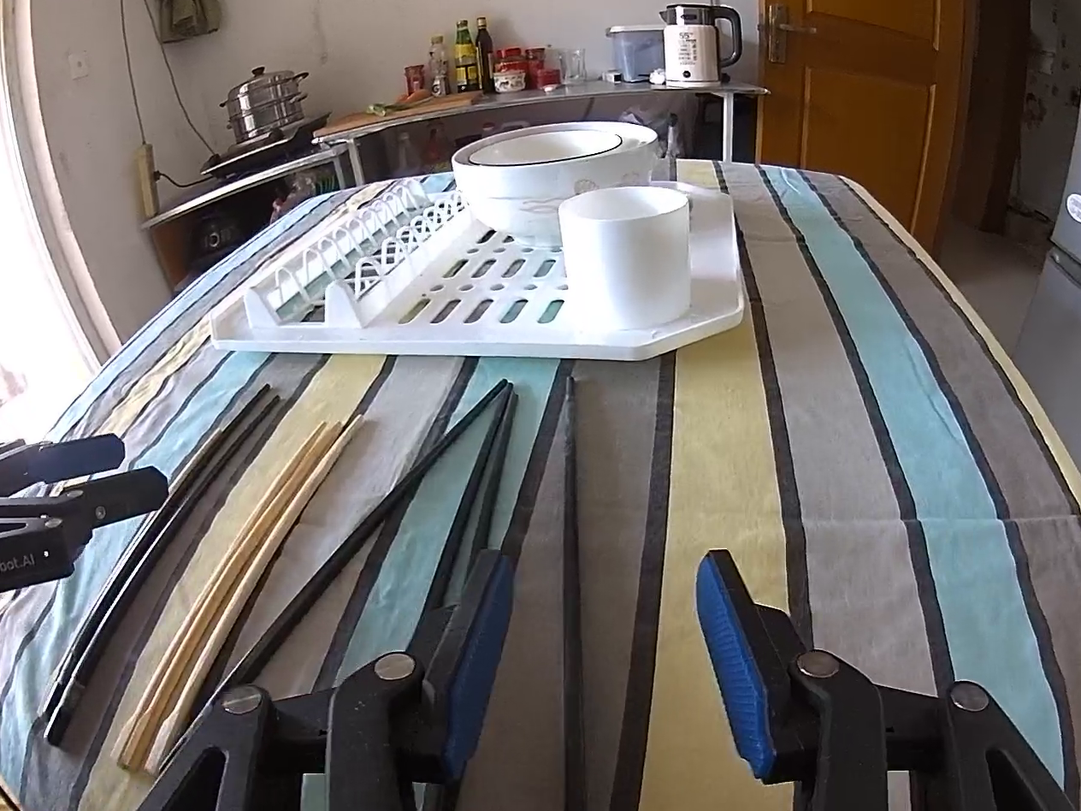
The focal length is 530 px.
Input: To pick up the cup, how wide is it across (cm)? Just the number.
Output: 6.4
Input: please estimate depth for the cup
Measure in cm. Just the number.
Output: 24.2
